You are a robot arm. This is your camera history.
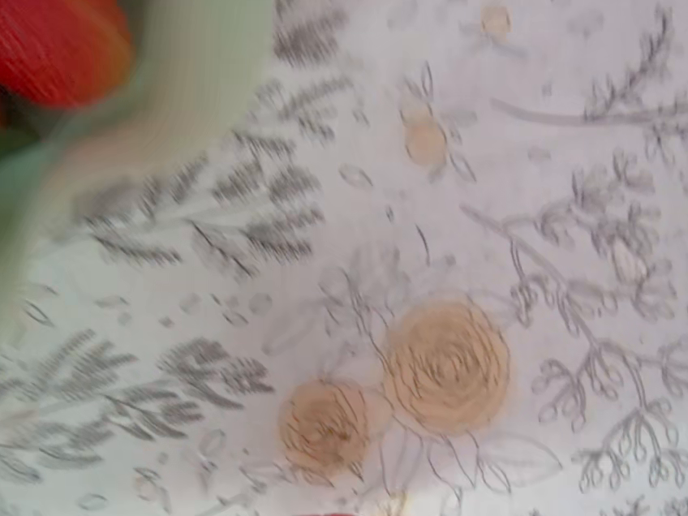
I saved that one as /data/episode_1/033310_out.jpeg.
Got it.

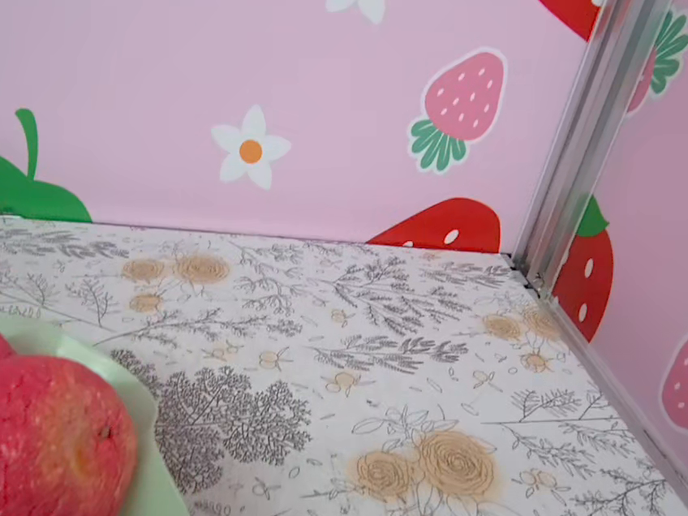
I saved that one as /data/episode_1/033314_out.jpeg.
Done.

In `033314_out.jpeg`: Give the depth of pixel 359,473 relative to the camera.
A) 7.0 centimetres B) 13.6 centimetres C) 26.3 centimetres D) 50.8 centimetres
C)
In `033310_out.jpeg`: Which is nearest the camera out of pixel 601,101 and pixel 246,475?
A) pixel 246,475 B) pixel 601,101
A)
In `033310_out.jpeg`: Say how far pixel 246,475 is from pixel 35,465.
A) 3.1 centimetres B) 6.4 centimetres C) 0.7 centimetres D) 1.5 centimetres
B)
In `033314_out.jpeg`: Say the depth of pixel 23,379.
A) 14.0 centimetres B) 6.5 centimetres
A)
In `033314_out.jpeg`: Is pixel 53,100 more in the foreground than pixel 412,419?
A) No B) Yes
A)
